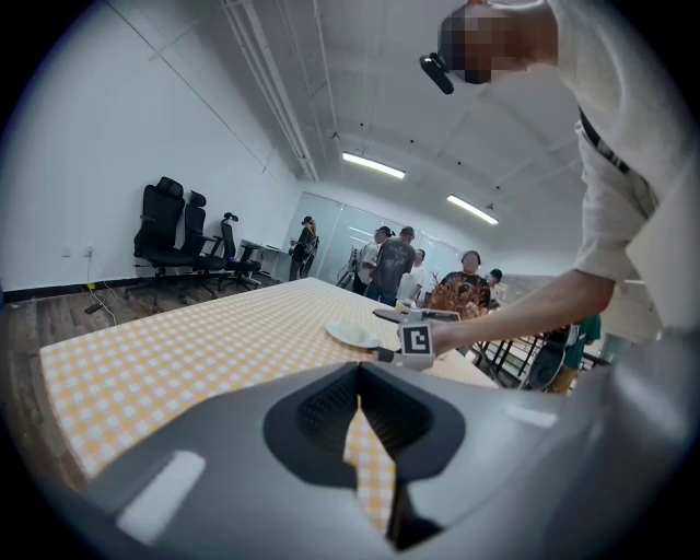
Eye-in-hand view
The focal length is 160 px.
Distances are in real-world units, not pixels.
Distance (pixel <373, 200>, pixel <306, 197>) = 1.62 metres
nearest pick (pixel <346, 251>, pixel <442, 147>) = Pixel <442, 147>
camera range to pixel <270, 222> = 3.16 metres
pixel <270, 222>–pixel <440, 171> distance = 3.62 metres
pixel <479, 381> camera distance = 0.37 metres
